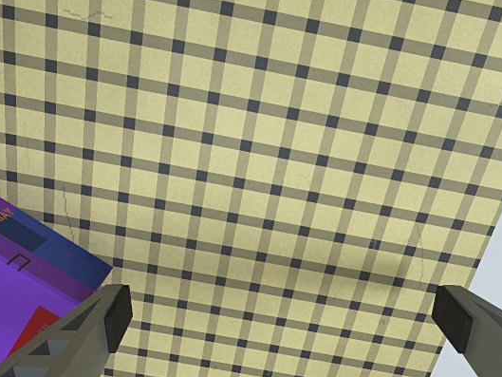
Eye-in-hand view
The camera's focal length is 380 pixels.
Input: Left of the end effector or right of it, where's the spot at <112, 23>?
Output: left
Input: Is the spot at <144, 5> located at the right of the gripper, in this picture? (Y/N)
Output: N
Input: From the tips of the fingers, how far forward along the approach axis is the spot at <144, 5>? Measure in cm.
Output: 1.6
Input: Gripper vs the spot at <112, 23> in the camera picture: move up or move down to point straight at it?
Output: up
Input: Tell me the sideways distance I'd have to cover to line up with the spot at <264, 99>. Measure in cm. Use signs: + is right.
Output: -0.5
Input: would 3cm of forward travel leave the gripper short of the spot at <264, 99>
(Y/N)
Output: N
Input: The spot at <112, 23> — how far ahead of the fingertips along the approach axis? Measure in cm.
Output: 1.6
